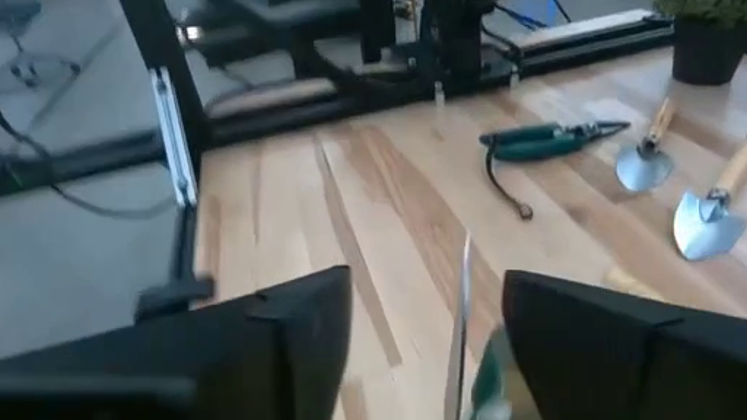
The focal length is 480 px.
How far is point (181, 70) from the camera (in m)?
0.527
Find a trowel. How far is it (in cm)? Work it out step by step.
Pixel: (641, 164)
Endpoints: (642, 140), (673, 166)
Size in the image = √((673 - 642)² + (166 - 140)²) = 40 px
True size ≈ 3.9 cm
Distance from the camera = focal length · true size / size in the image = 480 · 3.9 / 40 = 46.8 cm
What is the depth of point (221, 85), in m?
0.730
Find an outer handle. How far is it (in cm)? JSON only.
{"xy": [736, 174], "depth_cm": 39.8}
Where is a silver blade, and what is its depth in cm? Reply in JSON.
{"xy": [450, 381], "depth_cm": 28.4}
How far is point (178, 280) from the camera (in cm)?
38.1
